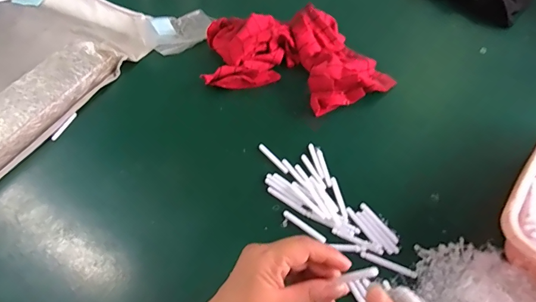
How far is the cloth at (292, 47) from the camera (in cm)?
65.8
